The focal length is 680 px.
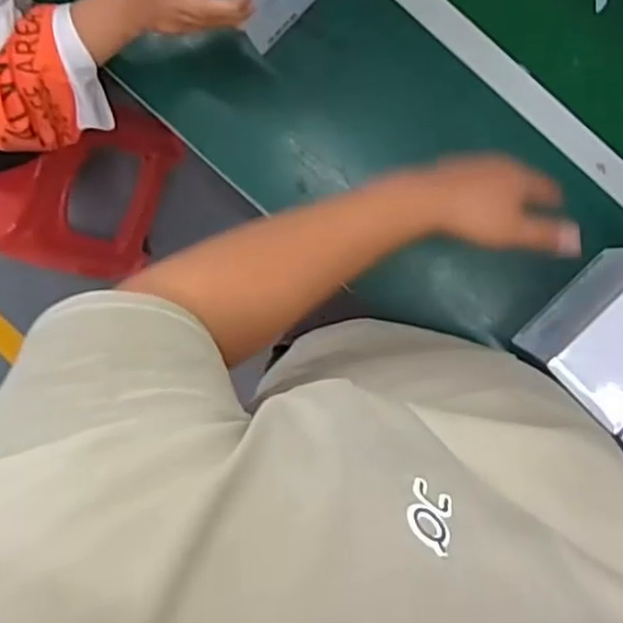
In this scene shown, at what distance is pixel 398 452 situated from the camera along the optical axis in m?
0.307

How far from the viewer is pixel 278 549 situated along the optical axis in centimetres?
21.7

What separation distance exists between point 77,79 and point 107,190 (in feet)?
2.696

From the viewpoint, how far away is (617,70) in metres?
0.770

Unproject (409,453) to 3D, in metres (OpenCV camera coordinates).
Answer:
(0.046, 0.063, 0.310)

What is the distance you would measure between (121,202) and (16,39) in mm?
851

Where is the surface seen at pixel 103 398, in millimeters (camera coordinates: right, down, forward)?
(-77, 32, 277)

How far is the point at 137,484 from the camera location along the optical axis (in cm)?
21.8

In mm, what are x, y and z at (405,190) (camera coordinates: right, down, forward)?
(74, -94, 515)

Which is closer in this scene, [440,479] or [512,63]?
[440,479]

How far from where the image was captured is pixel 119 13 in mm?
701

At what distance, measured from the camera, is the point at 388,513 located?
0.256m

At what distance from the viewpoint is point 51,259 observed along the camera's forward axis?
130.9cm

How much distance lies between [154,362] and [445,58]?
670mm

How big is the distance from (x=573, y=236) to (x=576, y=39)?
357mm

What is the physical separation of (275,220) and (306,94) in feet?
1.463

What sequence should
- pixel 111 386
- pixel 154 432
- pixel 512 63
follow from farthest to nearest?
pixel 512 63
pixel 111 386
pixel 154 432

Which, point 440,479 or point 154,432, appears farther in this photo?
point 440,479

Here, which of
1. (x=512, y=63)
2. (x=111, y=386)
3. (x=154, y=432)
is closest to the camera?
(x=154, y=432)

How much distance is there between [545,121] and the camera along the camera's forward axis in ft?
2.519

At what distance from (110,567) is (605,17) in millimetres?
790

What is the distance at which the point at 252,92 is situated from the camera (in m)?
0.869
